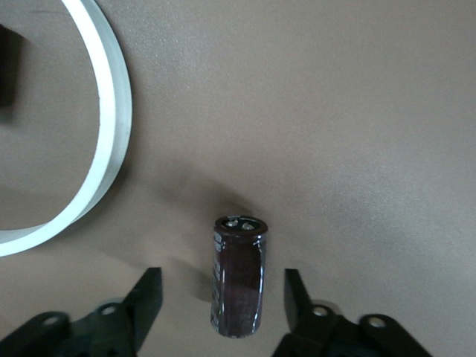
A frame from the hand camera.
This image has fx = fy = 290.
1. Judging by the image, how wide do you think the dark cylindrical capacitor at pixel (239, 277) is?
2.7 centimetres
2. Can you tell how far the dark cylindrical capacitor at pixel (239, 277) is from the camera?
14.8 centimetres
